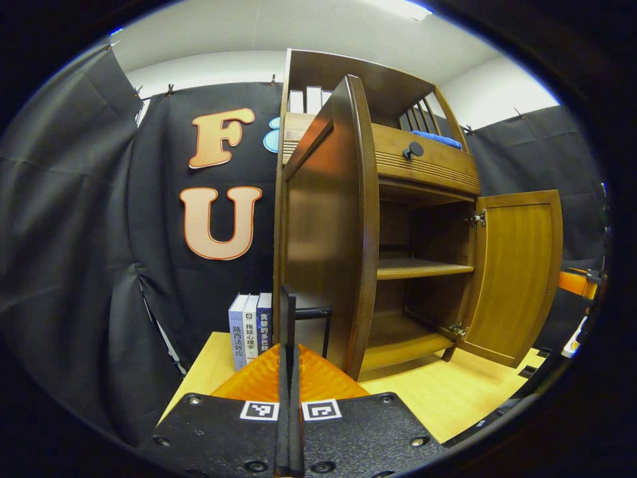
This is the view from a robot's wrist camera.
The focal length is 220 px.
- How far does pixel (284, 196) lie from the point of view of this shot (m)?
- Around 0.364 m.
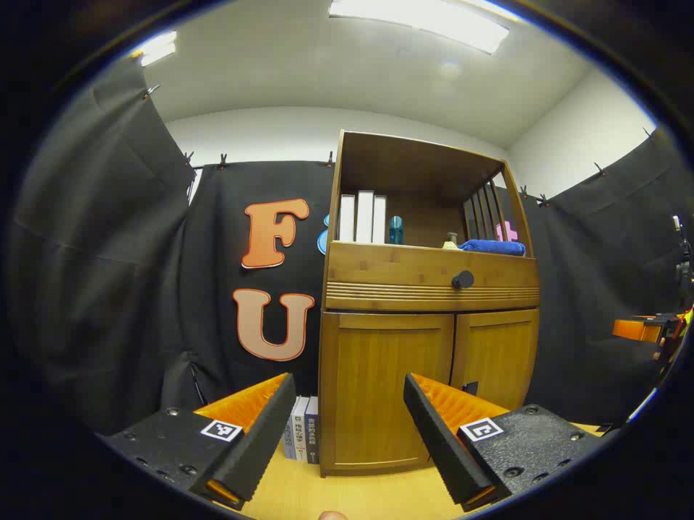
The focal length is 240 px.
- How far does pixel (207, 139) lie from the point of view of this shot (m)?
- Around 1.525 m.
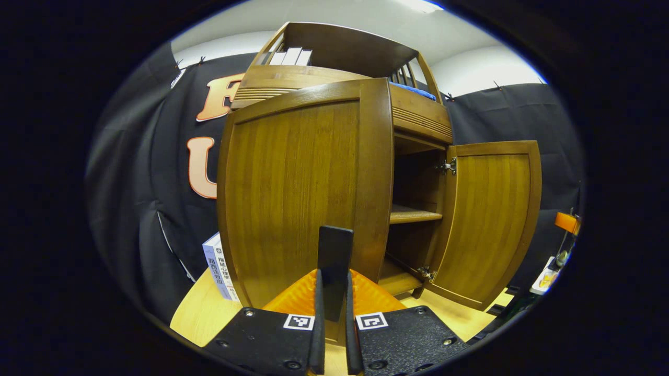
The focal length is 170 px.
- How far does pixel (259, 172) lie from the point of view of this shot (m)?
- Around 0.202 m.
